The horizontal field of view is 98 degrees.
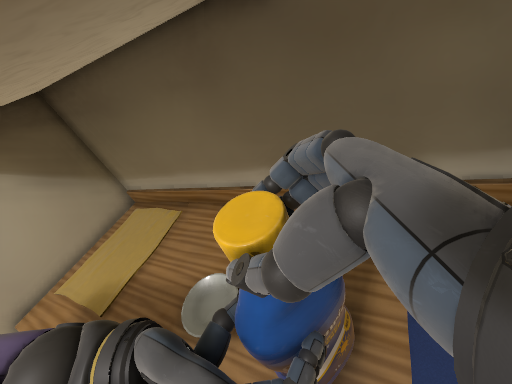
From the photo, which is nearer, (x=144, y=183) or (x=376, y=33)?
(x=376, y=33)

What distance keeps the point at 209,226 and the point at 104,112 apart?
15.20 inches

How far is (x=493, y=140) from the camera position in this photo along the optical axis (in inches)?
12.44

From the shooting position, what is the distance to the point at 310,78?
342 mm

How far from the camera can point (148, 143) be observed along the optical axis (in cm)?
58.3

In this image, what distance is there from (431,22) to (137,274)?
26.71 inches

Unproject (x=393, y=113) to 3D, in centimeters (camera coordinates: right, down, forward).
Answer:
(20.6, -11.8, 33.6)

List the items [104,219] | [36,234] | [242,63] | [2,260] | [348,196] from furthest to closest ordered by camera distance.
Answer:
[104,219], [36,234], [2,260], [242,63], [348,196]

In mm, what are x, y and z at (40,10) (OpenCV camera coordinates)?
(-105, -88, 109)

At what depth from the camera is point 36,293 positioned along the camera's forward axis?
586 millimetres

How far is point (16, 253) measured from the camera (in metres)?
0.555

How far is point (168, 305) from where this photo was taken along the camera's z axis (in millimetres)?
438

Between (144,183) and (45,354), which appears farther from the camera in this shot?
(144,183)

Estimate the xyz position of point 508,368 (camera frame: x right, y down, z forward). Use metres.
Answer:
(0.035, 0.024, 0.031)

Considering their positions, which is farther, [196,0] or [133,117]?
[133,117]

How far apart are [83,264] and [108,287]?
0.171 metres

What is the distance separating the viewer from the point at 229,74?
0.382m

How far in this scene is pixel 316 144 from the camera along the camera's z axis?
0.118 meters

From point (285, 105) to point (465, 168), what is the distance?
304 mm

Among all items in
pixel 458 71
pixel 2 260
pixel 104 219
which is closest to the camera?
pixel 458 71

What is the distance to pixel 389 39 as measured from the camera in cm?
28.0

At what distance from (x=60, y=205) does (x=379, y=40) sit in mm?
823

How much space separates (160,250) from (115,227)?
0.889ft
